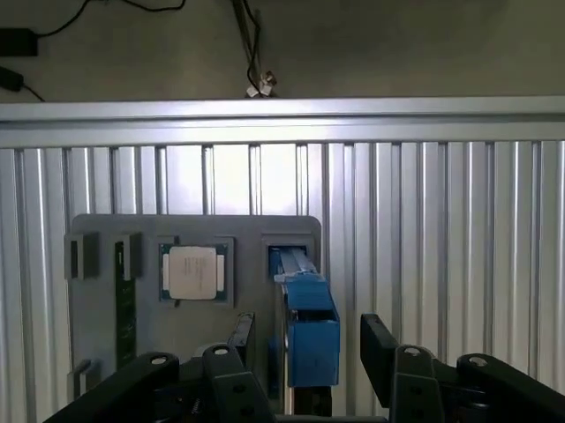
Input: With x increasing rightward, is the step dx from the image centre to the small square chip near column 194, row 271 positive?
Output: no
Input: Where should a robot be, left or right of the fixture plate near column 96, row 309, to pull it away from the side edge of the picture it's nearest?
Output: right
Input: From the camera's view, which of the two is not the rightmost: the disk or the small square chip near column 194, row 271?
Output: the small square chip
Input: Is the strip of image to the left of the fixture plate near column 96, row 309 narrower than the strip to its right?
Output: yes
